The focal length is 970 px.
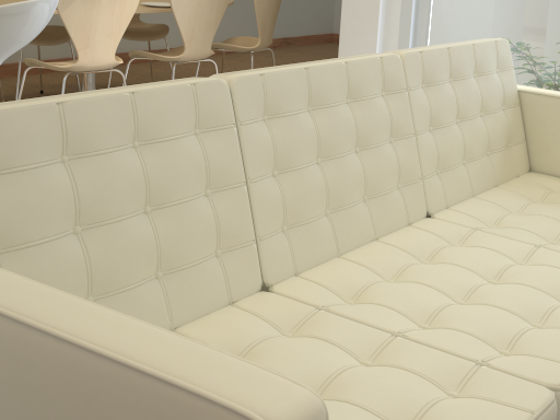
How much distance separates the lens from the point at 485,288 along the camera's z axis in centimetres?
237

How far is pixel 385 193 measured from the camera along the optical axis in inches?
106

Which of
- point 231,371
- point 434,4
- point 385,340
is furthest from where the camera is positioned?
point 434,4

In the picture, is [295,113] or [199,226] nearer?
[199,226]

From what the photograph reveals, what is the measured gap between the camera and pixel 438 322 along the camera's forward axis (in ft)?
7.16

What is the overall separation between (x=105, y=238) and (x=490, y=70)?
5.92ft

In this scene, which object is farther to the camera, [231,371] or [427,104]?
[427,104]

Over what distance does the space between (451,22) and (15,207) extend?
3.86 m

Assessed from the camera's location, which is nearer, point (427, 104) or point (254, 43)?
point (427, 104)

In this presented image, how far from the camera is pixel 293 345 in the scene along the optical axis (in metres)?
2.01

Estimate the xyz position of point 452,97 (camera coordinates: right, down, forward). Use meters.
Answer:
(0.55, -0.36, 3.05)

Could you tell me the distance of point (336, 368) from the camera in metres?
1.93

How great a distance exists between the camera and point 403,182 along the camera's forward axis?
2796mm

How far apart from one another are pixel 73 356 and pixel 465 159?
2.03 m

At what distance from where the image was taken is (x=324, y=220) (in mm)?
2483

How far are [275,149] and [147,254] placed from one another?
1.56 feet

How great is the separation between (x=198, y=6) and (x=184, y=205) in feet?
11.8

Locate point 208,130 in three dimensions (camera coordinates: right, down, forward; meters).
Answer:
(-0.16, -0.18, 2.17)

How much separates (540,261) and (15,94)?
487cm

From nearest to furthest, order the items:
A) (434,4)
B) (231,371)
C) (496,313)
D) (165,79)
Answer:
1. (231,371)
2. (496,313)
3. (434,4)
4. (165,79)

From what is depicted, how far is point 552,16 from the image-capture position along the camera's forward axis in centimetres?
485

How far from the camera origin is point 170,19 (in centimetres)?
847

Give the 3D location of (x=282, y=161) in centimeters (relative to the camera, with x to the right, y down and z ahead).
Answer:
(1, -12, 236)
